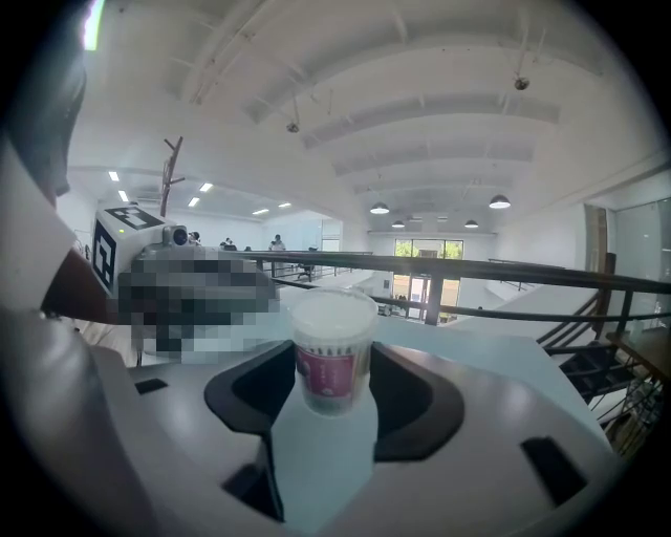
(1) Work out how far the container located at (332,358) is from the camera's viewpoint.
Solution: 7.7cm
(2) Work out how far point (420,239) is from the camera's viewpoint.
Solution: 613.7cm
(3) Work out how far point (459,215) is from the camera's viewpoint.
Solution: 517.2cm
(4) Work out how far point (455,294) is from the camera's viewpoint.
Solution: 607.9cm
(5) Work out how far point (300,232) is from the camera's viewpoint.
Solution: 637.8cm
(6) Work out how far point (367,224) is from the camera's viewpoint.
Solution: 682.6cm
